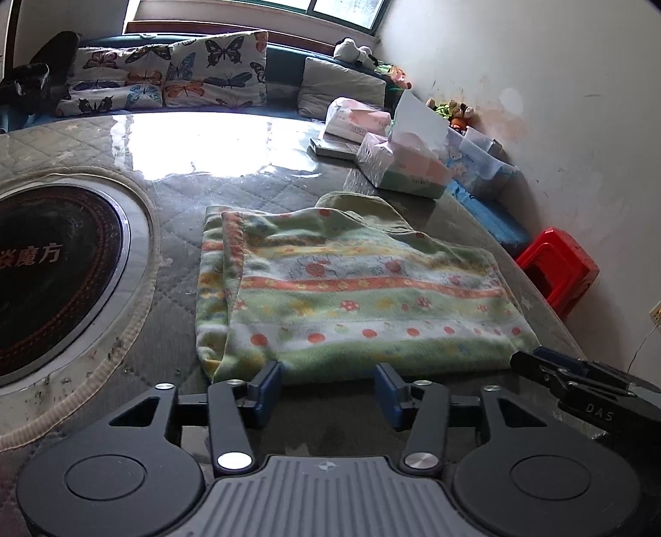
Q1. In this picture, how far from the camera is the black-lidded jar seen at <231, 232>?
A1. I don't see any black-lidded jar in this image.

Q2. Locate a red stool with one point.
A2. <559, 269>

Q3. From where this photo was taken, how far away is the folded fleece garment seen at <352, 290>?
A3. Looks like 0.234 m.

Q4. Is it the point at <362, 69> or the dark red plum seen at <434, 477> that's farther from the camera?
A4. No dark red plum in view, so I can't say.

